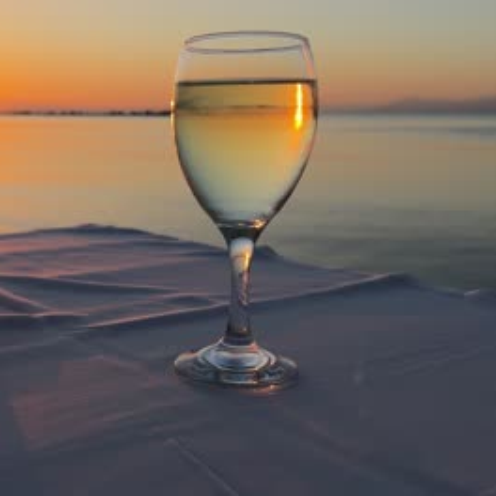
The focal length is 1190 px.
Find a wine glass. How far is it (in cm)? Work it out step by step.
Position in the image: (243, 171)
Endpoints: (235, 386), (247, 32)
Span in pixels = sqrt((247 - 235)^2 + (386 - 32)^2) = 354 px
True span ≈ 18.1 cm
Distance from the camera = focal length * true span / span in pixels = 1190 * 18.1 / 354 = 60.8 cm
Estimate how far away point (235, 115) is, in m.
0.60
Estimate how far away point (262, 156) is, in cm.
60.8
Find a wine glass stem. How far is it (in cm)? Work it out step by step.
Position in the image: (239, 292)
Endpoints: (237, 344), (241, 237)
Span in pixels = sqrt((241 - 237)^2 + (344 - 237)^2) = 107 px
True span ≈ 5.7 cm
Distance from the camera = focal length * true span / span in pixels = 1190 * 5.7 / 107 = 63.4 cm
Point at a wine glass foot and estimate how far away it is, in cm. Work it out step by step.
Position in the image: (237, 367)
Endpoints: (175, 361), (297, 372)
Span in pixels = sqrt((297 - 175)^2 + (372 - 361)^2) = 122 px
True span ≈ 6.3 cm
Distance from the camera = focal length * true span / span in pixels = 1190 * 6.3 / 122 = 61.5 cm
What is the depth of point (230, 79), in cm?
60.9
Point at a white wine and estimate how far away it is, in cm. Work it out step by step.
Position in the image: (245, 145)
Endpoints: (226, 233), (258, 81)
Span in pixels = sqrt((258 - 226)^2 + (233 - 81)^2) = 155 px
True span ≈ 7.9 cm
Distance from the camera = focal length * true span / span in pixels = 1190 * 7.9 / 155 = 60.7 cm
